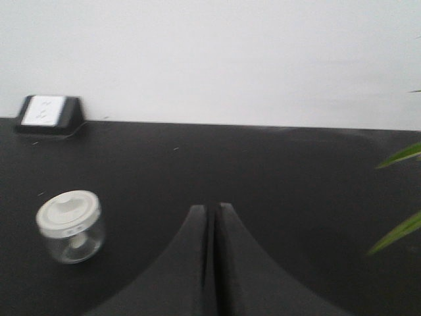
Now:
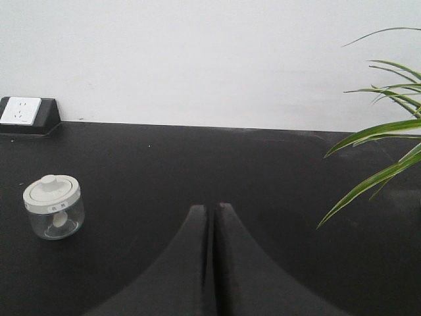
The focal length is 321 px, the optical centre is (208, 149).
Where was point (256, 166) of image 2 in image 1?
[296, 174]
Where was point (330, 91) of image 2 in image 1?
[383, 83]
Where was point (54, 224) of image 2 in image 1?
[72, 245]
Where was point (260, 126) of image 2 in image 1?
[299, 123]
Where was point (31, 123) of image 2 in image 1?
[54, 124]
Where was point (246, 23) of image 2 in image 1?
[285, 8]
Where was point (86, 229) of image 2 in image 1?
[107, 249]
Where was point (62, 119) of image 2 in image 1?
[86, 118]
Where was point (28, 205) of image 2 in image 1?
[43, 228]
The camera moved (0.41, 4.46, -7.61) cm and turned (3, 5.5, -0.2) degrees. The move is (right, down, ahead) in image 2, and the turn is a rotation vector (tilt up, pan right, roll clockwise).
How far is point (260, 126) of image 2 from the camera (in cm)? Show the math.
Match in image 1: (299, 123)
Lens distortion: small
Corrected for the turn = (299, 123) rotated by (-3, -5.5, 0.2) degrees = (266, 141)
Disparity in y = 141 - 126 = 15 px
Pixels from centre = 141 - 149 = -8 px
Depth = (focal length · move down - pixels from centre · move ahead) / disparity = (321 · 4.46 - (-8) · (-7.61)) / 15 = (1431.66 - 60.88) / 15 = 1370.78 / 15 = 91.4 cm
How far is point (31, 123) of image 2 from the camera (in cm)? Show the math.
Match in image 1: (54, 124)
Lens distortion: small
Corrected for the turn = (54, 124) rotated by (-3, -5.5, 0.2) degrees = (15, 139)
Disparity in x = 15 - 31 = -16 px
Pixels from centre = 15 - 208 = -193 px
Depth = (focal length · move right - pixels from centre · move ahead) / disparity = (321 · 0.41 - (-193) · (-7.61)) / (-16) = (131.61 - 1468.73) / (-16) = -1337.12 / (-16) = 83.6 cm
